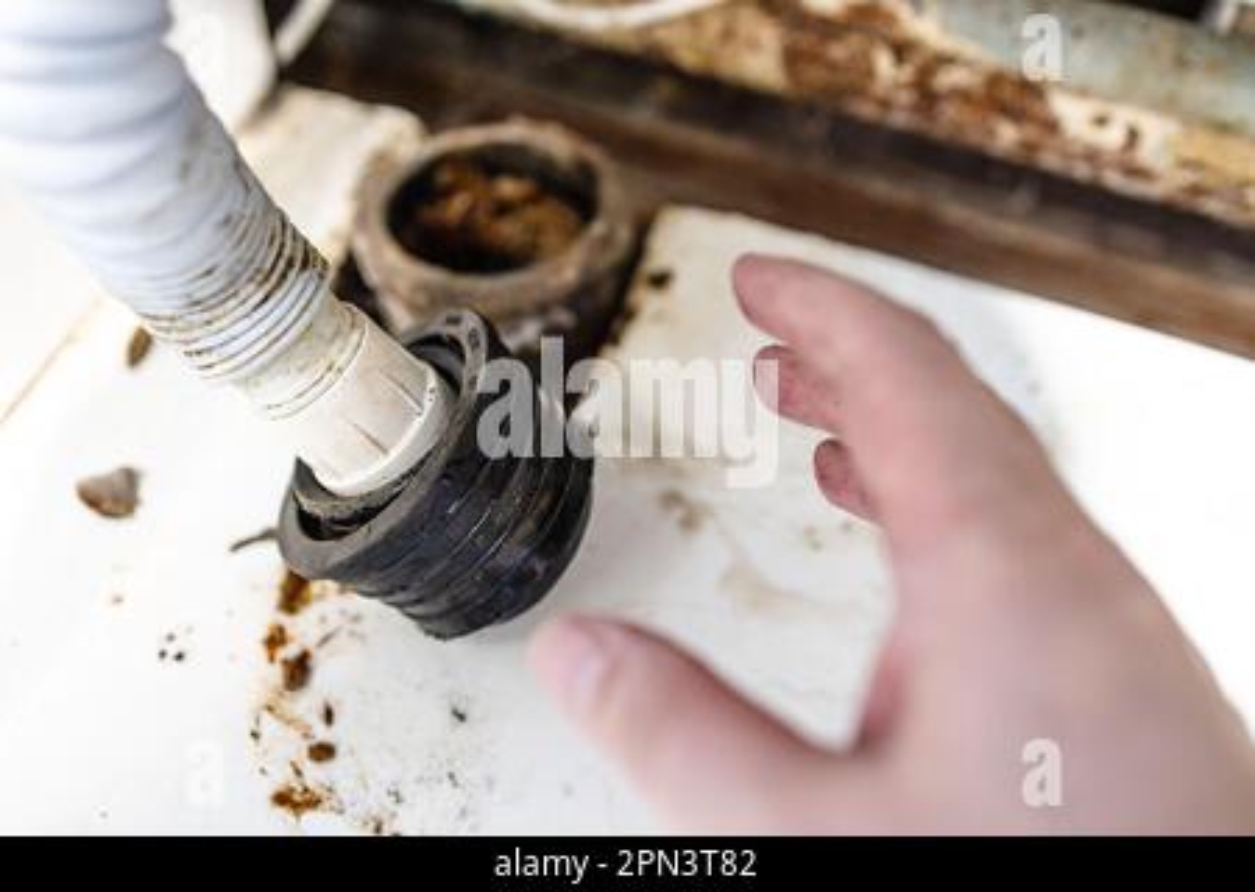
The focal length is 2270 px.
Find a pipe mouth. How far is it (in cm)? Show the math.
Location: (500, 232)
Edge pixels: (358, 213), (631, 255)
Span in pixels = sqrt((631 - 358)^2 + (255 - 213)^2) = 276 px
Actual span: about 7.3 cm
Depth = focal length * actual span / span in pixels = 2270 * 7.3 / 276 = 60.0 cm
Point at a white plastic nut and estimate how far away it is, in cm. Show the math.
Location: (352, 402)
Edge pixels: (288, 352), (425, 452)
Span in pixels = sqrt((425 - 288)^2 + (452 - 352)^2) = 170 px
Actual span: about 3.6 cm
Depth = focal length * actual span / span in pixels = 2270 * 3.6 / 170 = 48.1 cm
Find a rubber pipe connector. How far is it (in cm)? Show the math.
Location: (450, 508)
Edge pixels: (352, 589), (559, 413)
Span in pixels = sqrt((559 - 352)^2 + (589 - 413)^2) = 272 px
Actual span: about 5.9 cm
Depth = focal length * actual span / span in pixels = 2270 * 5.9 / 272 = 49.2 cm
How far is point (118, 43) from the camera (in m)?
0.400
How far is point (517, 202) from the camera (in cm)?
60.4
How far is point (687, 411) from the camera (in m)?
0.569
